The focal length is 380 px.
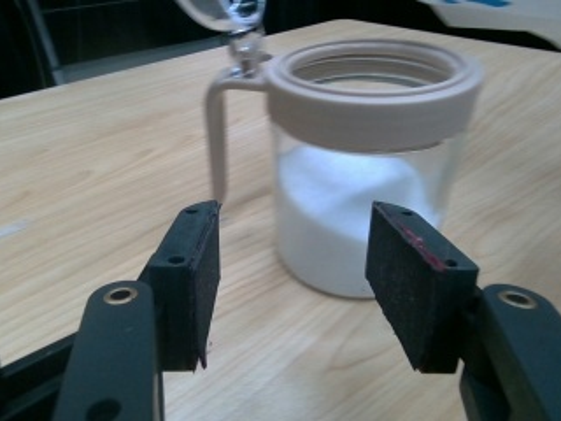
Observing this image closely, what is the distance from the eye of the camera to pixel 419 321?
0.078m

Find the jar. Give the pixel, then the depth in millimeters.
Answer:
(363, 165), 139 millimeters

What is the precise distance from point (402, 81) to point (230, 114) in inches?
8.05

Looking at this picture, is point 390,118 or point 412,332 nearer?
point 412,332

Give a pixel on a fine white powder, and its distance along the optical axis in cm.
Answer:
[351, 211], 15.2 cm

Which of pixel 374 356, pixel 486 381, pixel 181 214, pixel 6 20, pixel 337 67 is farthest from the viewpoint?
pixel 6 20

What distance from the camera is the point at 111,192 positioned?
251mm

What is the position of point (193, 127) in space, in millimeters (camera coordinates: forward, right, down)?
(327, -76, -72)

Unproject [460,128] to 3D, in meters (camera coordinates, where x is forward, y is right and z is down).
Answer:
(0.135, 0.062, -0.028)

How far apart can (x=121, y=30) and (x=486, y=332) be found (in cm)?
170.9

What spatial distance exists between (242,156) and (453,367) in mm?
227

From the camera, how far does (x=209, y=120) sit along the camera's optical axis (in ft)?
0.544

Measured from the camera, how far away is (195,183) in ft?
0.839

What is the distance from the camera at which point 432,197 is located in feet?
0.500

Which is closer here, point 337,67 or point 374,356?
point 374,356

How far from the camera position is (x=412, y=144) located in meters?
0.132

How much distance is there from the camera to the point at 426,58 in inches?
6.33

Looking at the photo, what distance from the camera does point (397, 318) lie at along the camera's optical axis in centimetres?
8.9
